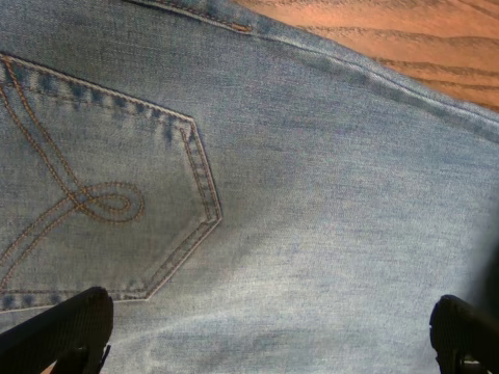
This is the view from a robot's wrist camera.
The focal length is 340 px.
Which gripper side, left or right, should face away from the pocket for a sideways push, as the camera sees it? Return JSON.
Answer: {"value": "right"}
To hold on to the pocket for as long as possible while panning, which way should the camera go, left or right? Return JSON.
Answer: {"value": "left"}
